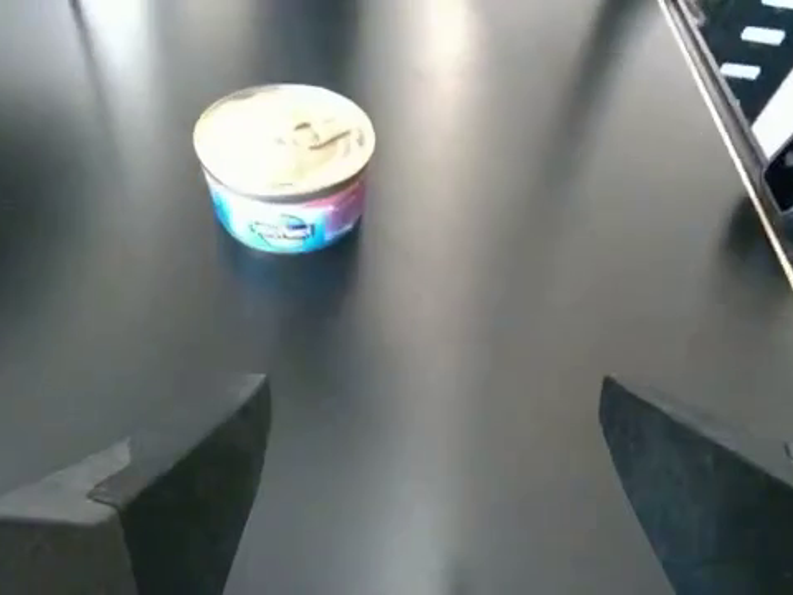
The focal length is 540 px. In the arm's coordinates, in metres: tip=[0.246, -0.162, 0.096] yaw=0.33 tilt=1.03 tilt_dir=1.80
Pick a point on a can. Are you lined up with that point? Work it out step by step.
Can: at (283, 134)
Spot straight below the gripper: (375, 539)
Gap right in the picture ~ -0.053 m
Gap up in the picture ~ 0.172 m
Picture right, in the arm's axes = (cos(yaw), sin(yaw)) = (cos(0.33), sin(0.33)) = (0.946, 0.324)
Picture up, in the arm's axes = (-sin(yaw), cos(yaw)) = (-0.324, 0.946)
Move = gap right * picture right + gap up * picture up = -0.053 * (0.946, 0.324) + 0.172 * (-0.324, 0.946) = (-0.106, 0.146) m
New position = tip + move = (0.246, -0.162) + (-0.106, 0.146) = (0.140, -0.016) m
Distance to move = sqrt((-0.106)**2 + 0.146**2) = 0.180 m
Lined up (within 0.02 m)? 0.180 >= 0.02, so no
